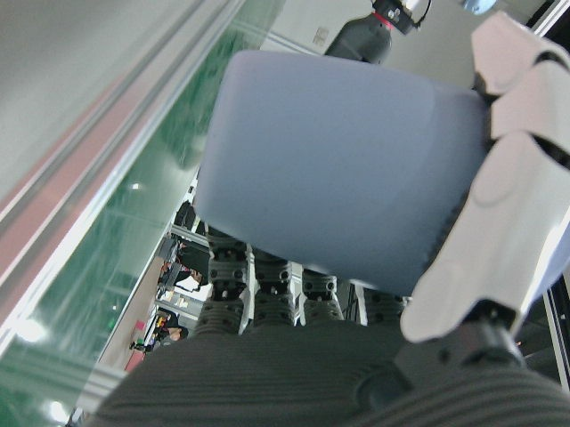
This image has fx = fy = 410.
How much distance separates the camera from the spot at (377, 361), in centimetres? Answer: 8.9
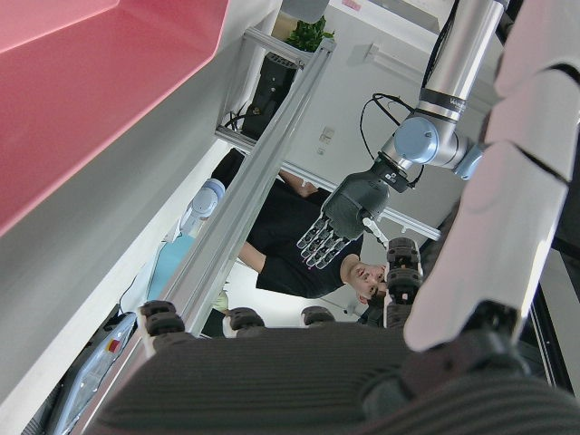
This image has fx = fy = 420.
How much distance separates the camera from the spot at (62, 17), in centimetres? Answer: 35.2
